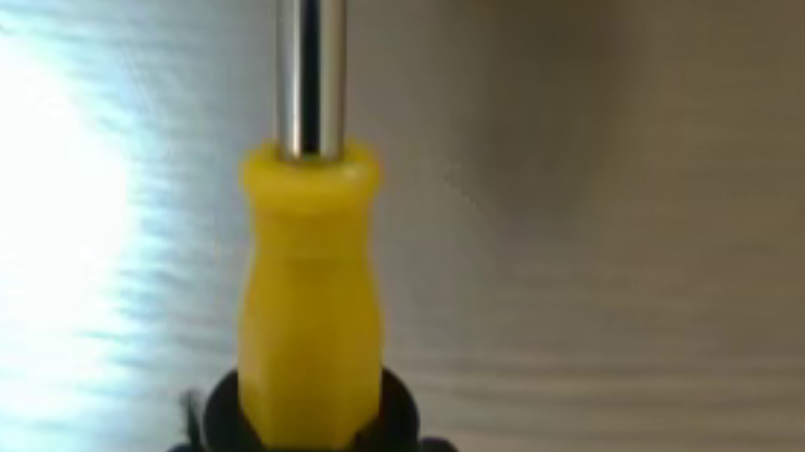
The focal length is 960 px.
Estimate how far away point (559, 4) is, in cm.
15.3
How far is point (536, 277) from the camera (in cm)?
17.7
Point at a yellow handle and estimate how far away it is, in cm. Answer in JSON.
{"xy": [312, 303], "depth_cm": 7.6}
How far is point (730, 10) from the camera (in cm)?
15.3
